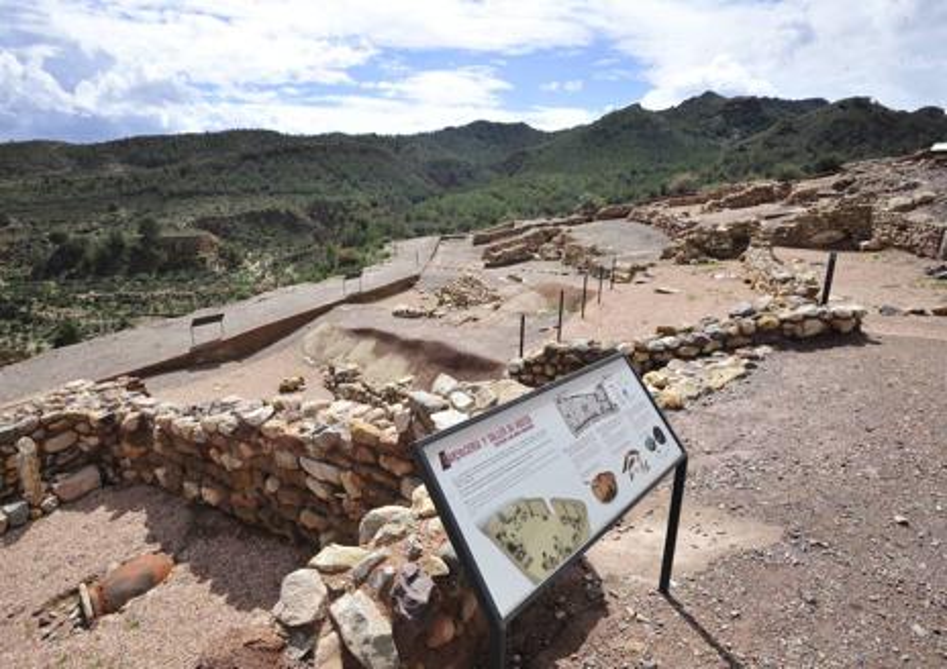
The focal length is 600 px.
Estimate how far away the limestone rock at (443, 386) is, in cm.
529.3
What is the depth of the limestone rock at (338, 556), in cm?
361.7
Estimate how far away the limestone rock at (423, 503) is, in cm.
394.5
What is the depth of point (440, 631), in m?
2.904
